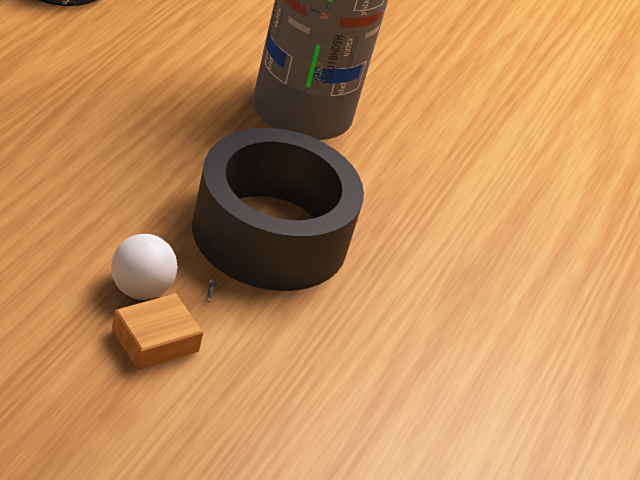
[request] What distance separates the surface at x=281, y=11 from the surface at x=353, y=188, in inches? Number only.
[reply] 5.7
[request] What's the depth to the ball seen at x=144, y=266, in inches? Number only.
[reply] 32.7
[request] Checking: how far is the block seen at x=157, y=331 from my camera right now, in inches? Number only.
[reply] 32.1
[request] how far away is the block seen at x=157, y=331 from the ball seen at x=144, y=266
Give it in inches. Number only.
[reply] 1.6
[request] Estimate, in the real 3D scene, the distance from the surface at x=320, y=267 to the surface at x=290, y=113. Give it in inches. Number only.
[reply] 6.1
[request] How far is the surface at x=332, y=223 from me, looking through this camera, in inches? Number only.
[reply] 34.4
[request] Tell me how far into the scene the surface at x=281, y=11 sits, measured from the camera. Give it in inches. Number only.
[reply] 37.8
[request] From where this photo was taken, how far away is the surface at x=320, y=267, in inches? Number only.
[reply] 34.9
